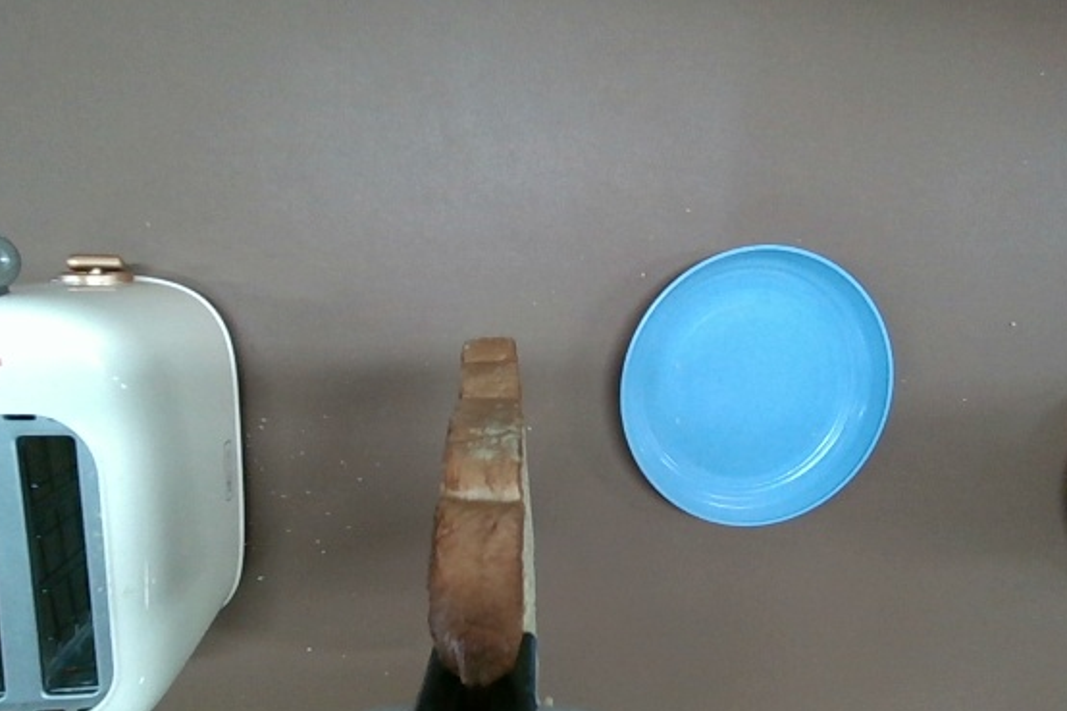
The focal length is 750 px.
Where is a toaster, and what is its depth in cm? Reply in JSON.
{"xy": [76, 503], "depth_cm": 37.5}
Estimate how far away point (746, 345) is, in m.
0.53
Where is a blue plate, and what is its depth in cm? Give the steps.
Position in the image: (757, 372)
Opposite edges: (693, 512), (821, 257)
Apparent span = √((821 - 693)² + (512 - 257)²) = 285 px
True span ≈ 19.8 cm
Distance from the camera = focal length · true span / apparent span = 750 · 19.8 / 285 = 52.1 cm
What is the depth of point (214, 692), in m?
0.54
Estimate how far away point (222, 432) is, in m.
0.45
